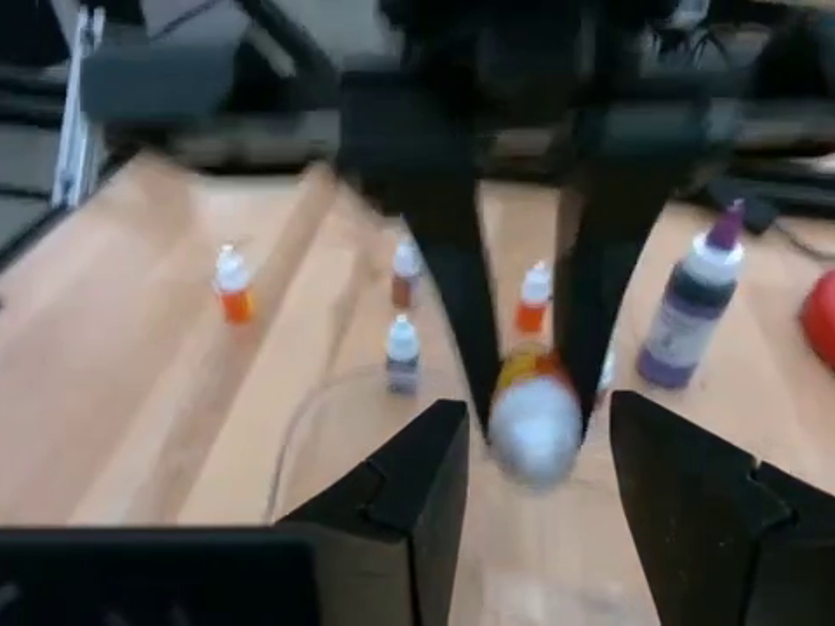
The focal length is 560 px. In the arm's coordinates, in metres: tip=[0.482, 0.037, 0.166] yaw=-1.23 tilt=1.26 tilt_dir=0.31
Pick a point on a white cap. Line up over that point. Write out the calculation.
White cap: at (533, 426)
Spot straight below the gripper: (537, 428)
Offset right in the image ≈ -0.001 m
Offset up in the image ≈ 0.000 m
Image right, in the arm's axes = (cos(yaw), sin(yaw)) = (cos(-1.23), sin(-1.23)) = (0.334, -0.942)
Image up, in the arm's axes = (-sin(yaw), cos(yaw)) = (0.942, 0.334)
Move = offset right · image right + offset up · image up = -0.001 · (0.334, -0.942) + 0.000 · (0.942, 0.334) = (0.000, 0.001) m
Target = tip + move = (0.482, 0.037) + (0.000, 0.001) = (0.482, 0.038) m
Distance to move = √(0.000² + 0.001²) = 0.001 m
Lined up before the move (within 0.02 m)? 0.001 < 0.02, so yes
